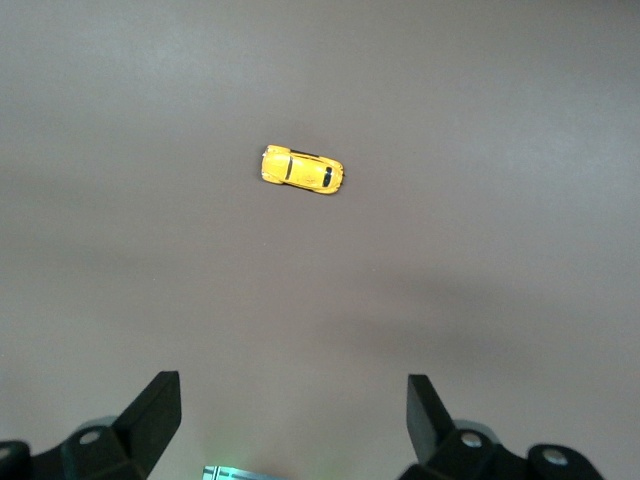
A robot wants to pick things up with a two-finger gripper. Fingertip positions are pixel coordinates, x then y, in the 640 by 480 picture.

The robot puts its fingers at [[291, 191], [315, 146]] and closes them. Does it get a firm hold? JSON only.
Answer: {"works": true}

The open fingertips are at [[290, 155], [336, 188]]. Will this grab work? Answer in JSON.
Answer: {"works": false, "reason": "finger_hits_object"}

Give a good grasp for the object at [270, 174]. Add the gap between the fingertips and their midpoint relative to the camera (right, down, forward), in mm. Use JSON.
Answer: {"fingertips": [[298, 193], [308, 145]], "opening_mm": 64, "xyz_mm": [-26, -95, 514]}

